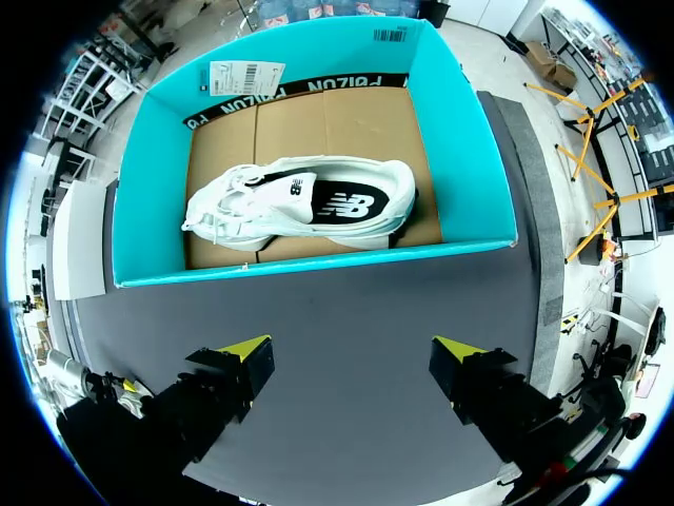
Q1. In this picture, how far from the camera is the spot at <425, 433>?
A1. 287 mm.

Q2. How far off is the spot at <313, 133> from whoever took this picture?
A2. 286 mm.

Q3. the depth at the spot at <443, 399>?
A3. 286 mm.

